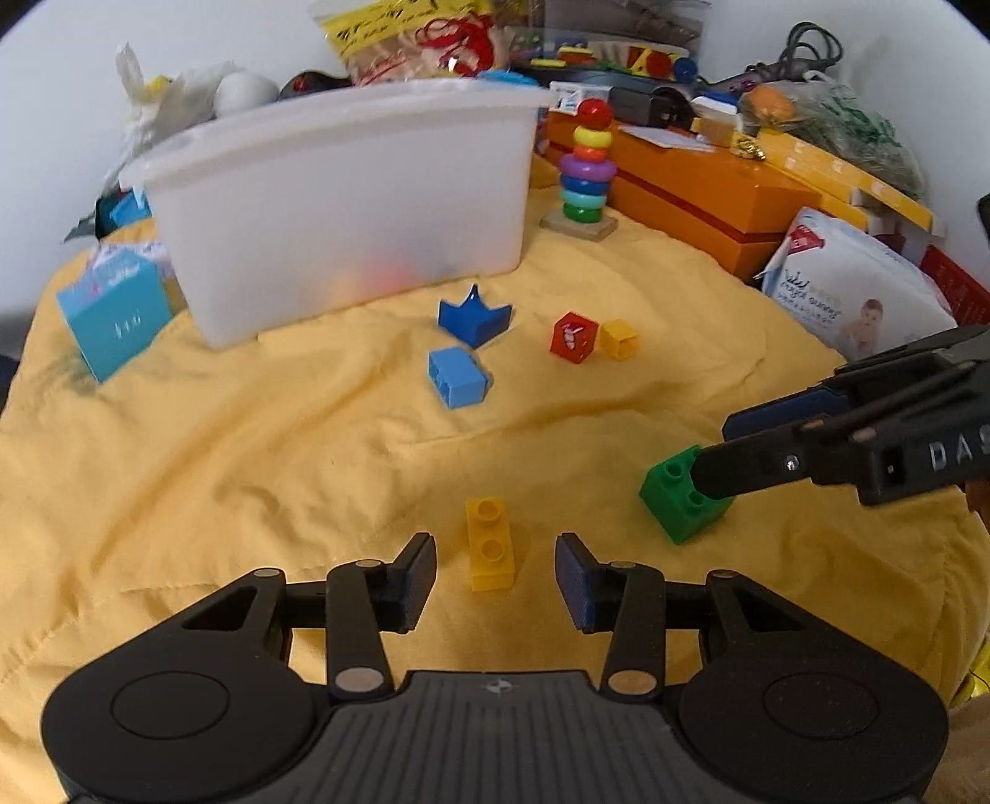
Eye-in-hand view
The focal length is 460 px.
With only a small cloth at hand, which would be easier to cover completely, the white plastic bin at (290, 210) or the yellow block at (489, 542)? The yellow block
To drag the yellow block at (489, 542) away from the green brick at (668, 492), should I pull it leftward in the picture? Yes
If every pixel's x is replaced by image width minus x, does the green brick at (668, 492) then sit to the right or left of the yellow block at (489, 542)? Left
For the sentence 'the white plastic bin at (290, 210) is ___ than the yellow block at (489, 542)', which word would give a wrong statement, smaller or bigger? Smaller
